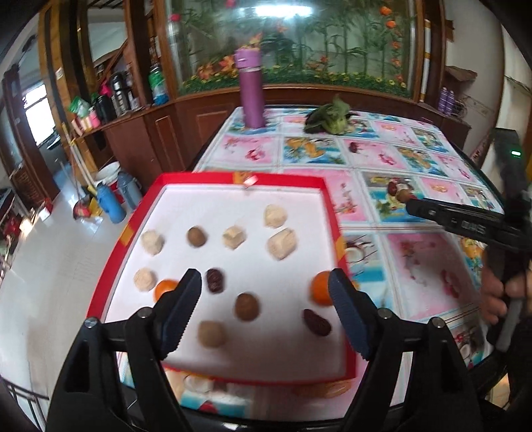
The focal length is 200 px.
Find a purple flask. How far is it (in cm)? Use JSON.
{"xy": [251, 92], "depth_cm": 44.5}
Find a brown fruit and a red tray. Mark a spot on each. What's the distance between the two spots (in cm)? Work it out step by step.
Brown fruit: pixel (246, 305), depth ≈ 16.4 cm
Red tray: pixel (113, 265), depth ≈ 19.0 cm
Gap in the image plane ≈ 16.5 cm
Depth gap = 19.0 - 16.4 = 2.6 cm
Total distance = √(gap in the image plane² + depth gap²) = √(16.5² + 2.6²) = 16.7 cm
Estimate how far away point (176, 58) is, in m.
0.977
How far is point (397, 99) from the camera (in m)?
1.036
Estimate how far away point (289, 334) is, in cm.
16.3
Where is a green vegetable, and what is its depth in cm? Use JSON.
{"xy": [329, 120], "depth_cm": 43.7}
